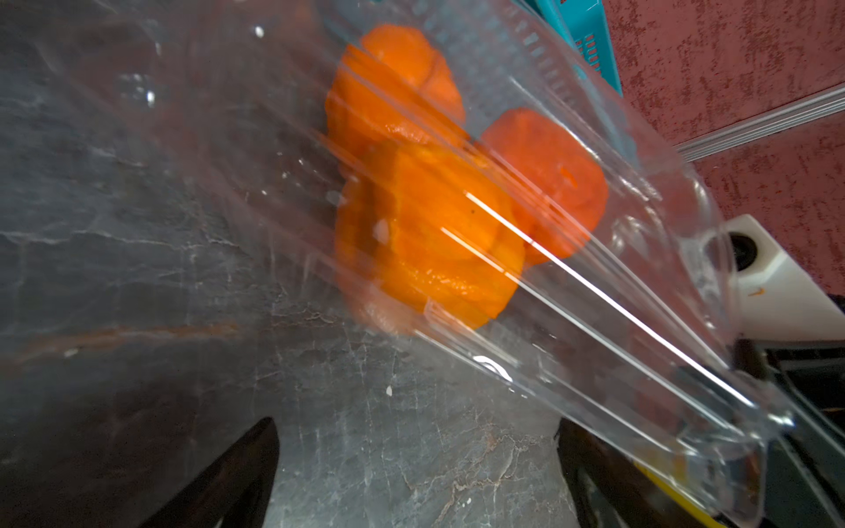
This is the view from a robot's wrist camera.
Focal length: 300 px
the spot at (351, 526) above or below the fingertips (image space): below
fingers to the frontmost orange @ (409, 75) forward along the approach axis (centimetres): 9.0
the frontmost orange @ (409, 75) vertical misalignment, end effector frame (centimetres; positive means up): 9.8
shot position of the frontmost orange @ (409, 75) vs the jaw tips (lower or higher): higher
